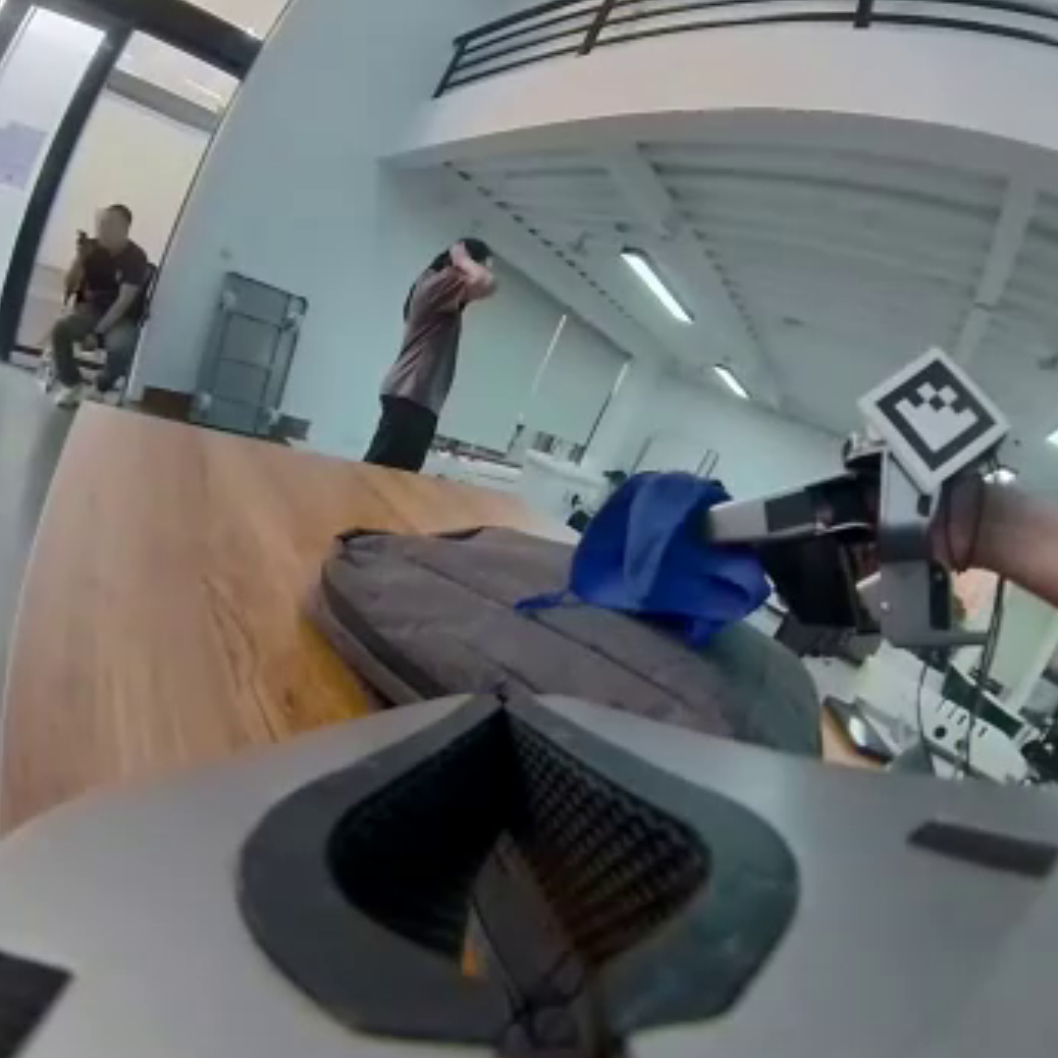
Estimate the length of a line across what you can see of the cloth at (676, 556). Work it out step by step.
Physical size ≈ 12.4 cm
Edges: (581, 534), (766, 577)
Apparent size = √((766 - 581)² + (577 - 534)²) = 190 px
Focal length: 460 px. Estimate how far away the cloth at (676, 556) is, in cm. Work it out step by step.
Depth = focal length · physical size / apparent size = 460 · 12.4 / 190 = 30.0 cm
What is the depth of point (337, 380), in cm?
379.3
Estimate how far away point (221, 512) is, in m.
0.486
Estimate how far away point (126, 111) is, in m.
2.271
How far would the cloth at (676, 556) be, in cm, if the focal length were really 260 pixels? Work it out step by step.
Depth = focal length · physical size / apparent size = 260 · 12.4 / 190 = 17.0 cm
